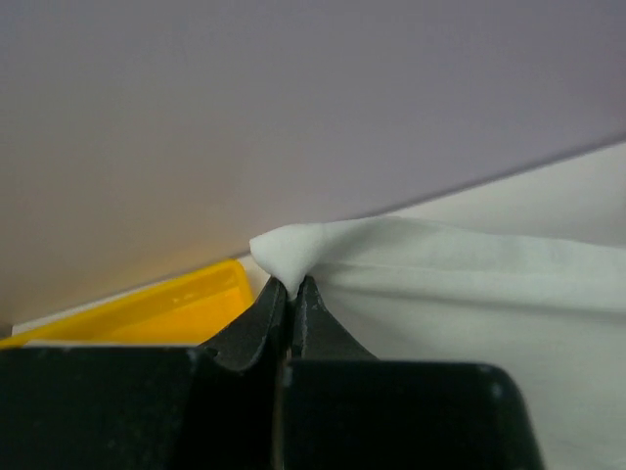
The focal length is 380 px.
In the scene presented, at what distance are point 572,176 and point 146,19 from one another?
0.593 m

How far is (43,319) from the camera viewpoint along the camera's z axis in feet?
1.731

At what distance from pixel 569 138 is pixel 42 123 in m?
0.645

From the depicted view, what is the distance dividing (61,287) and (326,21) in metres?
0.461

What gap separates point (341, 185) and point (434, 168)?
0.442 feet

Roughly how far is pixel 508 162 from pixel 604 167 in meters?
0.149

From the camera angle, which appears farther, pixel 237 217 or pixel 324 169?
pixel 237 217

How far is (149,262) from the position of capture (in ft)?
1.669

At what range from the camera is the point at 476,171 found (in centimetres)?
55.8

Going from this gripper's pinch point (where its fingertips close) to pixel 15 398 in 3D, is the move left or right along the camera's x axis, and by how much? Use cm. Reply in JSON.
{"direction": "left", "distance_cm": 1.9}

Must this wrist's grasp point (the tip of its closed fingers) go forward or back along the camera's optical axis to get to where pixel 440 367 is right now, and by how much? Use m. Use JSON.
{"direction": "back", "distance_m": 0.116}

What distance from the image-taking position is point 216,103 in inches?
12.50

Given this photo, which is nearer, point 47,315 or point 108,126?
point 108,126

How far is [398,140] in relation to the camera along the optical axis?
0.439 metres

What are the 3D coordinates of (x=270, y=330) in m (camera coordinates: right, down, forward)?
(-0.010, 0.022, 0.090)

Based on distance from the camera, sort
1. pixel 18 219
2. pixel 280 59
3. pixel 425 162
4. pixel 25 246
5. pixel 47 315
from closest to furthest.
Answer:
pixel 280 59 < pixel 18 219 < pixel 25 246 < pixel 425 162 < pixel 47 315

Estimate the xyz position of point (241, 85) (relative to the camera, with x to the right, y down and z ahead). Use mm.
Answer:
(-57, -123, 309)

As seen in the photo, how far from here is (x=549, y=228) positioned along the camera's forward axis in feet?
1.740

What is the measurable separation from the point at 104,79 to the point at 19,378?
0.295 metres

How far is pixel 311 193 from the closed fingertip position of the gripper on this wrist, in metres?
0.340

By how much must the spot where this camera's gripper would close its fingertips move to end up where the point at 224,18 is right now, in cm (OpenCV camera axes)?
(-5.3, -16.6, 10.8)

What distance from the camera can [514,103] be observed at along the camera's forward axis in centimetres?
44.2

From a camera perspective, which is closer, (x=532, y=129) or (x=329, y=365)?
(x=329, y=365)

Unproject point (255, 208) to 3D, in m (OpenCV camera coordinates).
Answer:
(-0.069, -0.036, 0.472)

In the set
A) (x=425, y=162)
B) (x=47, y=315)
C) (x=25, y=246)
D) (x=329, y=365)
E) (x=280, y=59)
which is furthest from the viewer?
(x=47, y=315)

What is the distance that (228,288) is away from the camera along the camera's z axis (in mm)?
516

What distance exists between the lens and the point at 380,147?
43.9 cm
